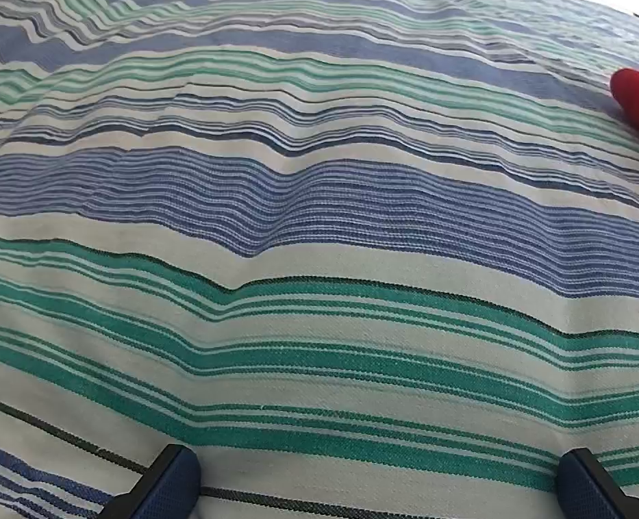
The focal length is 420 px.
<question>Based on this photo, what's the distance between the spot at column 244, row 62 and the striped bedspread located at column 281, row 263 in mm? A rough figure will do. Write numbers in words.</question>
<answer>Two hundred fifteen millimetres</answer>
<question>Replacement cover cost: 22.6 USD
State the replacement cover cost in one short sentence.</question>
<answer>The replacement cover costs 22.6 USD.</answer>
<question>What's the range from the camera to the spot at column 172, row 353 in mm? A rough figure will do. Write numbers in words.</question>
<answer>One hundred six millimetres</answer>
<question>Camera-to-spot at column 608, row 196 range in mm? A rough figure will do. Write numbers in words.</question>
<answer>One hundred sixty millimetres</answer>
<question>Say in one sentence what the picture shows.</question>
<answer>The picture shows a rumpled striped cloth in blue, green and off-white, with part of a red object at the right edge and two dark gripper tips at the bottom.</answer>
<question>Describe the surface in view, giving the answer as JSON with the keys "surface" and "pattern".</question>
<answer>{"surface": "fabric", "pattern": "blue, green and white stripes"}</answer>
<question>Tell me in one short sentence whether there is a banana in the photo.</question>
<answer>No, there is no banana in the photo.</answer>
